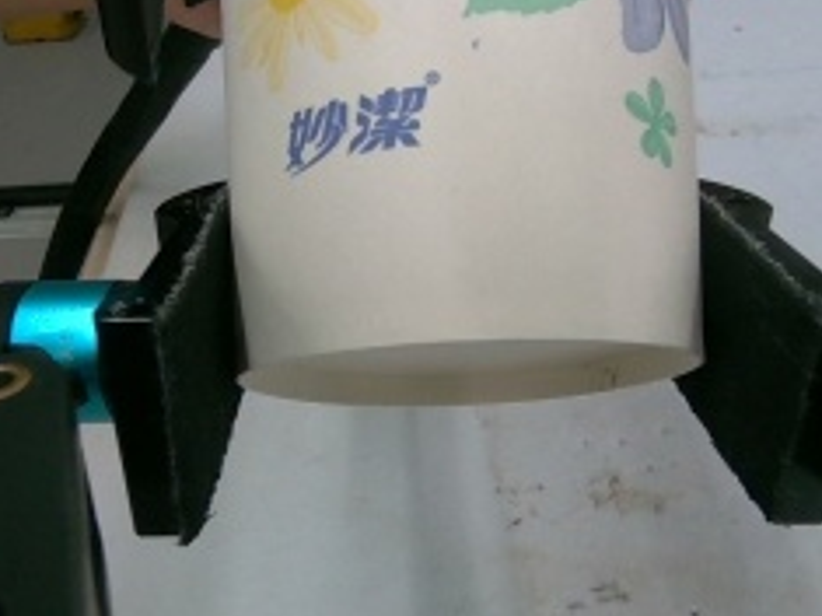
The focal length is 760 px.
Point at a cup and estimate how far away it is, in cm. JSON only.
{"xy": [459, 124], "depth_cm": 7.8}
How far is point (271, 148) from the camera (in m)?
0.088
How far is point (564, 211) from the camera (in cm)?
7.8
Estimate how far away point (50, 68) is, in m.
1.860
